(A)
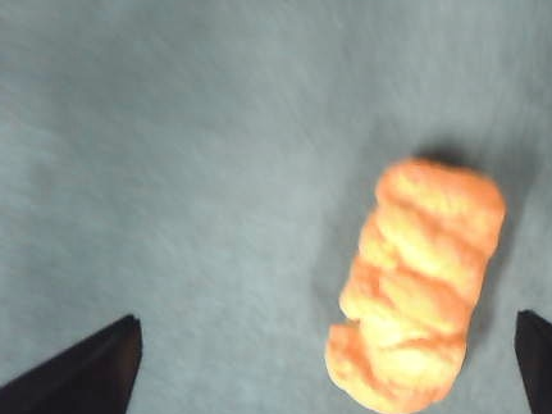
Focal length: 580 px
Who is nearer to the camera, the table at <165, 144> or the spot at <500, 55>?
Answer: Closer: the spot at <500, 55>
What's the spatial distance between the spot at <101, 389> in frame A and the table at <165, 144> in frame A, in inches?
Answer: I get 9.0 in.
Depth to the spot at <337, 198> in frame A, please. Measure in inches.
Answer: 11.3 in from the camera.
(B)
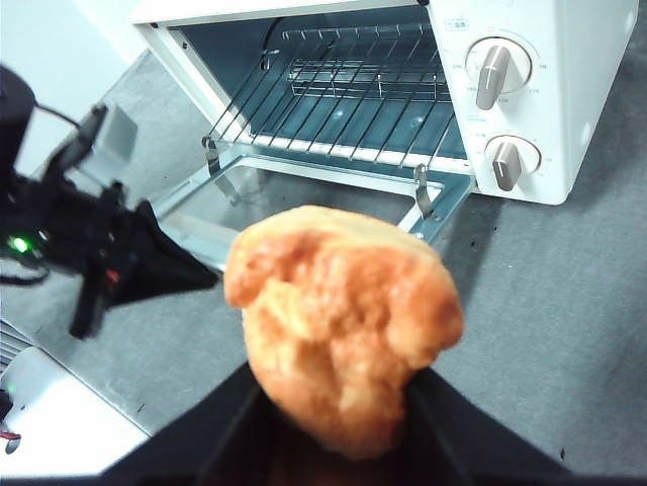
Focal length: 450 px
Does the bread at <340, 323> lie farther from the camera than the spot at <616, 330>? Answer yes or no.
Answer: no
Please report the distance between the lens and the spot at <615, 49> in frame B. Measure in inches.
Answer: Somewhere near 13.8 in.
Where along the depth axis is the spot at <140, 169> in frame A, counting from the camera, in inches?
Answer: 13.0 in.
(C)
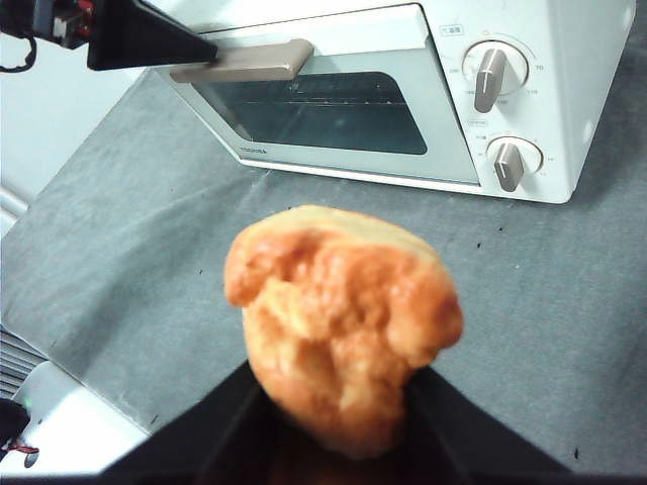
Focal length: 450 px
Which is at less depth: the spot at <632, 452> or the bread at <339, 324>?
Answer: That's the bread at <339, 324>.
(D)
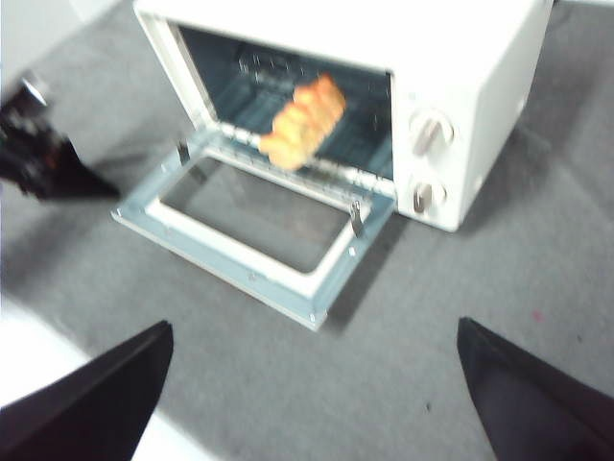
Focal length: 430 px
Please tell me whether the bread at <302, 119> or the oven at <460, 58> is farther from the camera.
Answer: Farther: the bread
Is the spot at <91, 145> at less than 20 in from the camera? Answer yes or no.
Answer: no
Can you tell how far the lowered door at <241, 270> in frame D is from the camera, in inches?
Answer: Estimated at 17.7 in.
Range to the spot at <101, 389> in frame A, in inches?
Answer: Estimated at 4.3 in.
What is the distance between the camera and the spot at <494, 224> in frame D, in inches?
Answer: 18.4 in.
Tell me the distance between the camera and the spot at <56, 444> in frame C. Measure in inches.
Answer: 18.5 in or so.
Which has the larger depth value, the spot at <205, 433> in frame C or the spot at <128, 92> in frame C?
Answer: The spot at <128, 92> in frame C, by depth.
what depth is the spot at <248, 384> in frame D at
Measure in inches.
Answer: Around 16.2 in.
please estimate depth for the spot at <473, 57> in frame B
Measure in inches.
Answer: 10.3 in from the camera.
